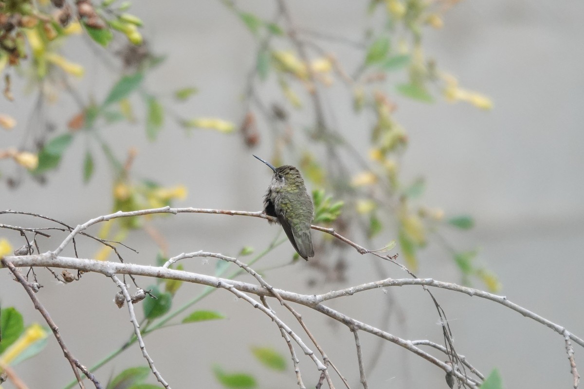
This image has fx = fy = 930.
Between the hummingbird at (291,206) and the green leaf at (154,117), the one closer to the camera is the hummingbird.
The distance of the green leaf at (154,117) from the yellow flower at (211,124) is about 6 cm.
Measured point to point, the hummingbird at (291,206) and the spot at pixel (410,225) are 26 cm apart.
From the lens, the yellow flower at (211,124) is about 83 cm away.
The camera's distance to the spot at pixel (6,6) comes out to 57 cm.
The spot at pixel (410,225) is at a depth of 89 cm.
